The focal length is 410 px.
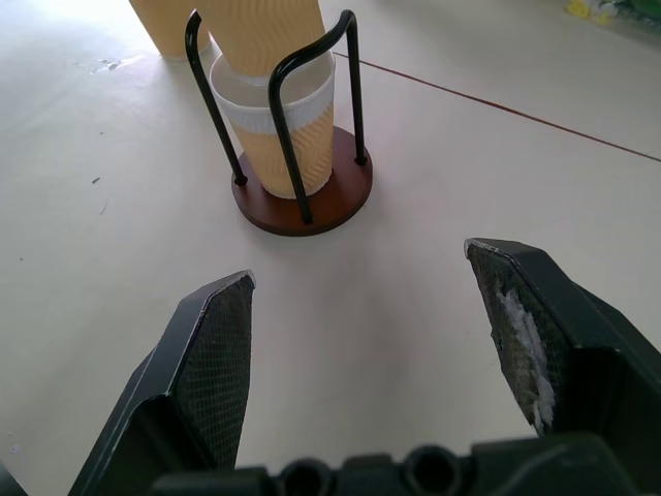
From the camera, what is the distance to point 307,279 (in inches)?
9.81

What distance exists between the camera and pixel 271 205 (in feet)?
0.900

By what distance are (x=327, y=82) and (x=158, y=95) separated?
0.693 feet

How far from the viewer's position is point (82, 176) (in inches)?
11.81

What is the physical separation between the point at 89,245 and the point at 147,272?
0.048 meters

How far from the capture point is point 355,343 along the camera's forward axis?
22.7 centimetres

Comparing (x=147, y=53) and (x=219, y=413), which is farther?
(x=147, y=53)

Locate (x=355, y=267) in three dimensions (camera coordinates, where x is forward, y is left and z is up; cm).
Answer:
(25.4, -1.9, -1.2)

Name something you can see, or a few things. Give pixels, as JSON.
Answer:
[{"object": "wire cup holder", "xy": [301, 203]}]

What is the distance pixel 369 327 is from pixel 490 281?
0.150 m

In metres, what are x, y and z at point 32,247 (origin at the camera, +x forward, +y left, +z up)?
(0.267, 0.193, 0.000)

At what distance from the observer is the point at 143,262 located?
258 millimetres

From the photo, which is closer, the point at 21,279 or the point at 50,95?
the point at 21,279

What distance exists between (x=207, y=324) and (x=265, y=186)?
0.683ft

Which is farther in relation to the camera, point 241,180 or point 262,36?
point 241,180

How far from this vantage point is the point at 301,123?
21.5 cm

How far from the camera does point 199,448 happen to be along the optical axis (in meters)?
0.065

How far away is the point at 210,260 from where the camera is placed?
10.13 inches
